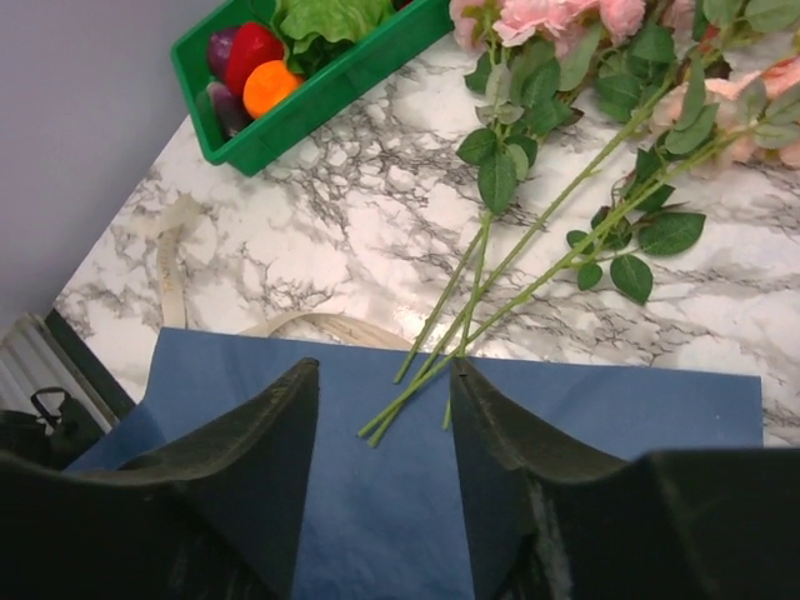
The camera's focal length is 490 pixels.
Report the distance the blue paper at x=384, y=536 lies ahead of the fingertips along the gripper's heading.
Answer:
roughly 0.029 m
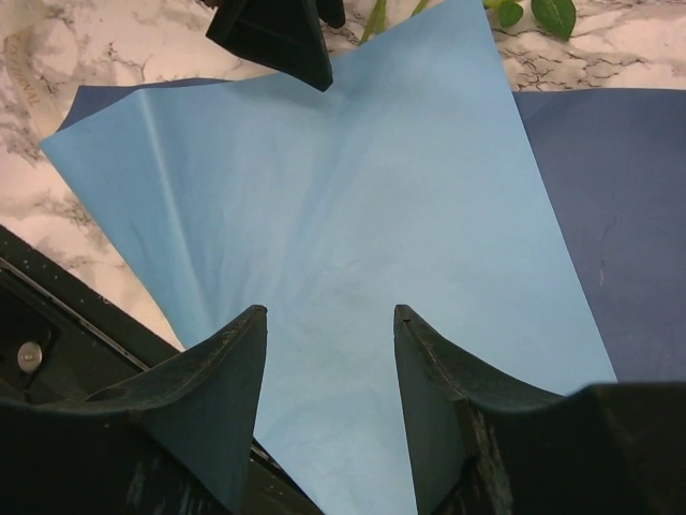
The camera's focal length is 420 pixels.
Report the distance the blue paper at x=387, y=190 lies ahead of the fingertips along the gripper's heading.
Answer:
roughly 0.170 m
